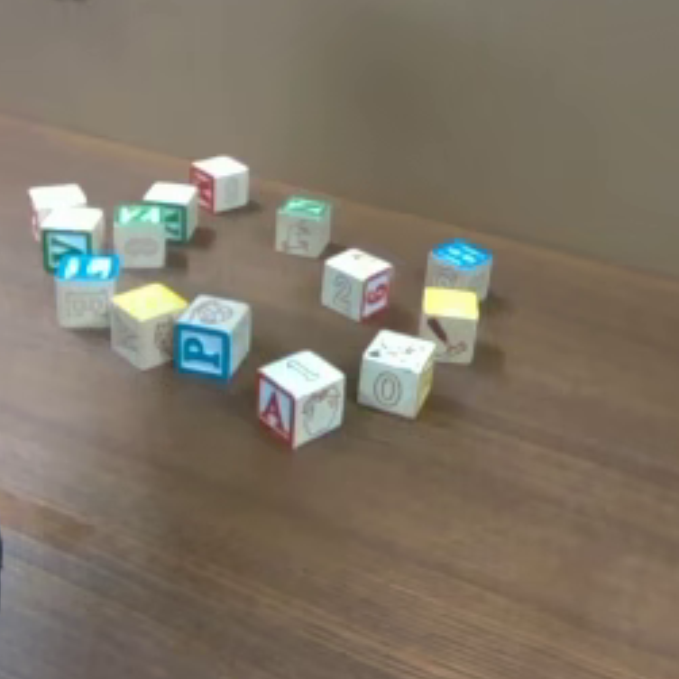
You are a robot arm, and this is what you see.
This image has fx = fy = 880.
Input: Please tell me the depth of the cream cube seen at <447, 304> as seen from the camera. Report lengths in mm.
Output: 479
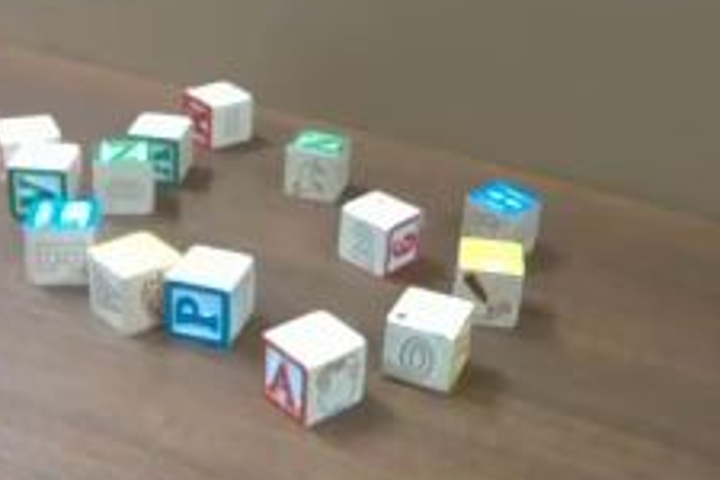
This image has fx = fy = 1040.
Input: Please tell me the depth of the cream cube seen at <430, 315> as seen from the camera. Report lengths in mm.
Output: 428
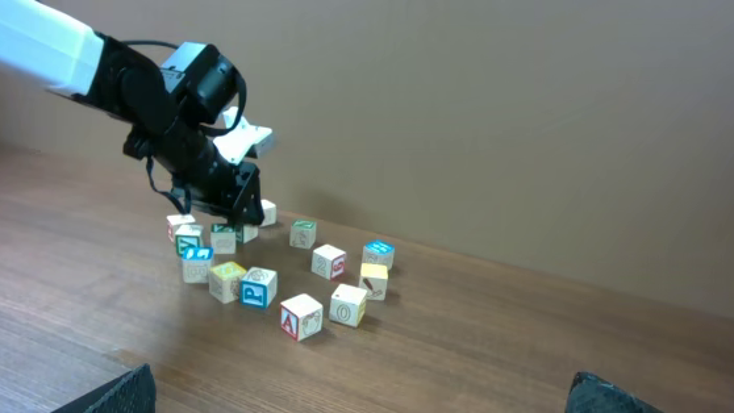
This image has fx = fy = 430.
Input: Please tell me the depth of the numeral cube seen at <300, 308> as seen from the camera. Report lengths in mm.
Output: 401
